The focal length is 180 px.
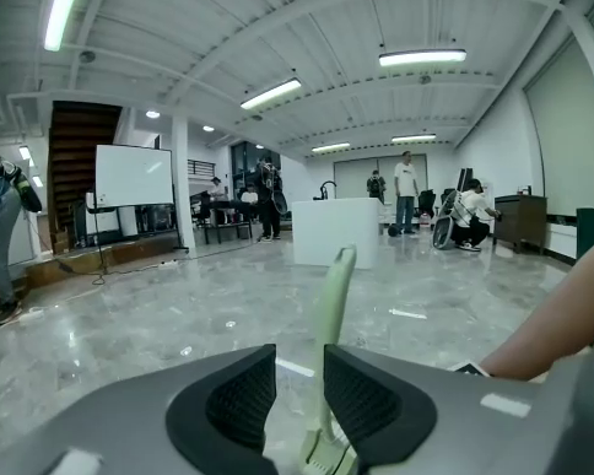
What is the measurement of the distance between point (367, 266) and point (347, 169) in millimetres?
5616

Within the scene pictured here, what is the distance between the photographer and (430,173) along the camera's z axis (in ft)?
17.391

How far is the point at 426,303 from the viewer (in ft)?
2.449

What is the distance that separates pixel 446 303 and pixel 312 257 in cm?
106.3

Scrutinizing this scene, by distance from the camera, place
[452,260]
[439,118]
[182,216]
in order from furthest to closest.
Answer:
[439,118] > [182,216] > [452,260]

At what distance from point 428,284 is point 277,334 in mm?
958

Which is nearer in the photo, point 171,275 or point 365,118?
point 171,275

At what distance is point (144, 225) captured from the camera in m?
3.728

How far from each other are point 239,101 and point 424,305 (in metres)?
4.301

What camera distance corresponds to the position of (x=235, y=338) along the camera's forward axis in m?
0.614

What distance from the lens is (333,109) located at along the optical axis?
382.4 cm

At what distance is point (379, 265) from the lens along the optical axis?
4.721 feet

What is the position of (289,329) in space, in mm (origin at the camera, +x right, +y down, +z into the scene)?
(-32, 357, 663)

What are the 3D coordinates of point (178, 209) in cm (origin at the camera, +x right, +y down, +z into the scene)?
(-205.3, -52.4, 292.0)

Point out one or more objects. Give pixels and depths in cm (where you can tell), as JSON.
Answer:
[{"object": "dark staircase", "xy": [74, 158]}, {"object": "white counter", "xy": [334, 230], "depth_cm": 145.8}, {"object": "white ceiling", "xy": [212, 25]}, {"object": "handle", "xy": [336, 307]}, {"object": "whiteboard", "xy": [134, 176], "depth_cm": 210.5}]

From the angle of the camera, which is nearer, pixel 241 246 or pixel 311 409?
pixel 311 409

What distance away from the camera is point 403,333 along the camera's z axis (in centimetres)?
56.0

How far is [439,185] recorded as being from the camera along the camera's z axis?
5195 mm
